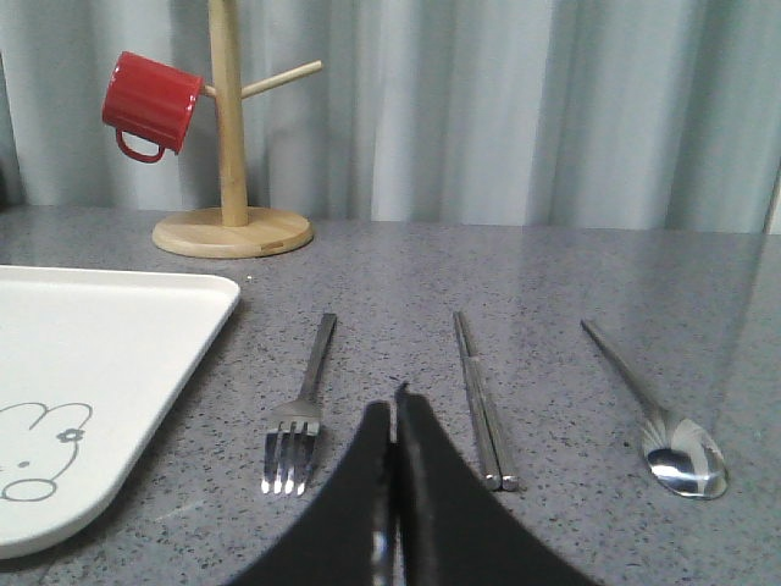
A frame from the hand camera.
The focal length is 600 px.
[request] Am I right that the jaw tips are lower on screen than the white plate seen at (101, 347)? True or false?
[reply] True
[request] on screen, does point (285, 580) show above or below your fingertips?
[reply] Below
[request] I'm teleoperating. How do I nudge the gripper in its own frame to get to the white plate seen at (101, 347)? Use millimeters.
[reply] left: 176, down: 96, forward: 228
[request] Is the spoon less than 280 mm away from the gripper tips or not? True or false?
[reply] True
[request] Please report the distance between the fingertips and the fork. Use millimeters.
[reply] 181
